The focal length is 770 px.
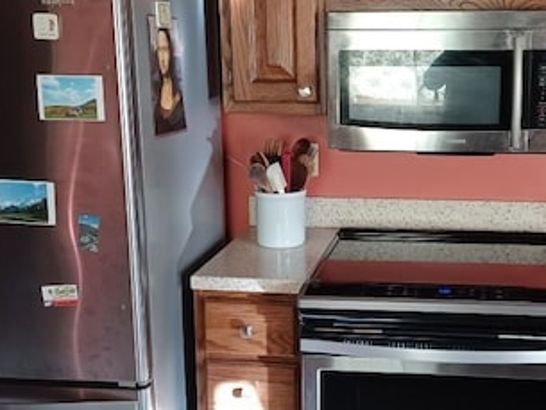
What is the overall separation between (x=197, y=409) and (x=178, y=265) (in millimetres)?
426

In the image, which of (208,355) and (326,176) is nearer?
(208,355)

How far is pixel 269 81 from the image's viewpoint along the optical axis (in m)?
2.36

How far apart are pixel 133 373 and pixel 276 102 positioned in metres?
0.89

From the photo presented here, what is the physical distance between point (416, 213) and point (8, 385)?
1.34 m

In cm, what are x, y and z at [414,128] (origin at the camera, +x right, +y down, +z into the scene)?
(41, -22, 221)

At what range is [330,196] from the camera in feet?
8.73

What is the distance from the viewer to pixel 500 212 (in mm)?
2534

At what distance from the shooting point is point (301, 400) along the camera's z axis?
2.12 m

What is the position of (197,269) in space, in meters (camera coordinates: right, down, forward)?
(-0.22, 0.19, 2.32)

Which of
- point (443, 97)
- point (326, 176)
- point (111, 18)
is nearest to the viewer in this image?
point (111, 18)

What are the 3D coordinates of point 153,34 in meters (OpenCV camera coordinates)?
(-0.30, -0.43, 2.01)

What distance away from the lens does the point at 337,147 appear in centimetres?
230

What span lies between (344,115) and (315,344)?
69cm

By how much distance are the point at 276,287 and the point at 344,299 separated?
235 millimetres

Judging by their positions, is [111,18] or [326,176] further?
[326,176]

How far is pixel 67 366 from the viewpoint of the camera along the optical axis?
2052mm

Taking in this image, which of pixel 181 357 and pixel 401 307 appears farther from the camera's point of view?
pixel 181 357

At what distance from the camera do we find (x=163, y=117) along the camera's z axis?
2073 mm

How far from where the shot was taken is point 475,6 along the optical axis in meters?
2.17

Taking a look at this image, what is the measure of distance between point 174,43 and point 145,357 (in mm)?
836

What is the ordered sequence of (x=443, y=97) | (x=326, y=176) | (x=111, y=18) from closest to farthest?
(x=111, y=18) < (x=443, y=97) < (x=326, y=176)

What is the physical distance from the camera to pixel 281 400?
2.20 meters
